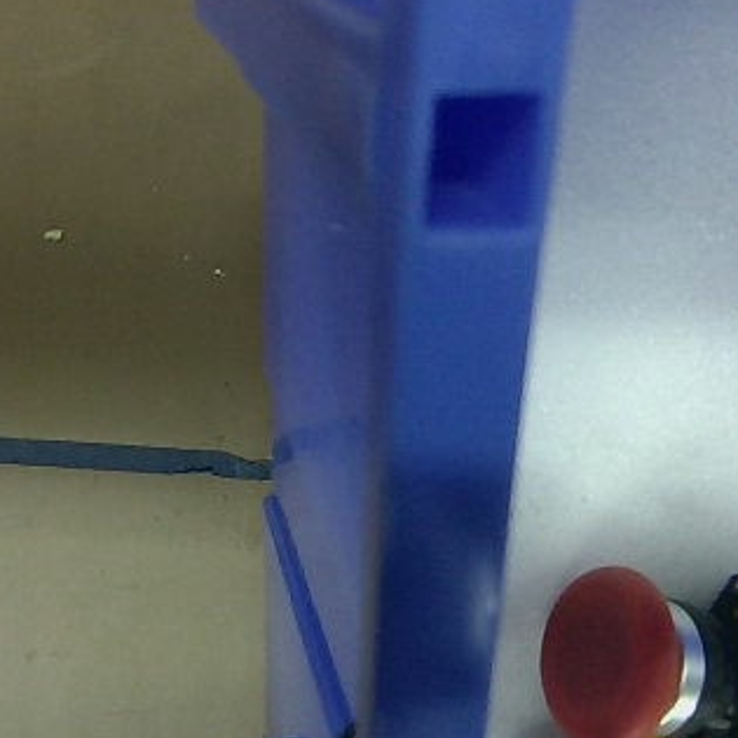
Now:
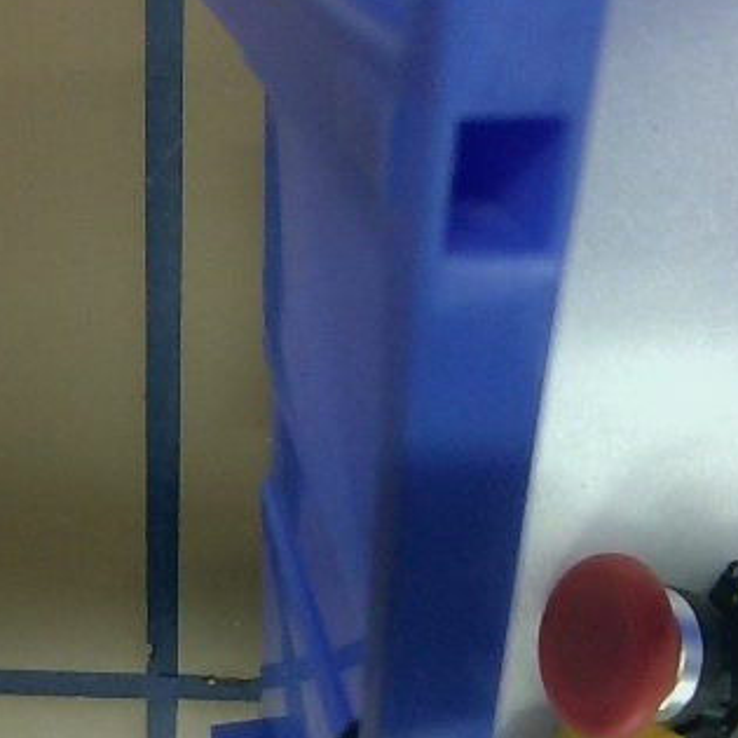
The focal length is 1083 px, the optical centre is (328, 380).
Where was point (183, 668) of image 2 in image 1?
out of view
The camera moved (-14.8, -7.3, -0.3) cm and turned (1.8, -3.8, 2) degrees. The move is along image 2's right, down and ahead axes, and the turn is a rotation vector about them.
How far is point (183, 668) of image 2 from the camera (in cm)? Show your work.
Match in image 1: out of view, so can't triangulate
Depth ~ 36.2 cm
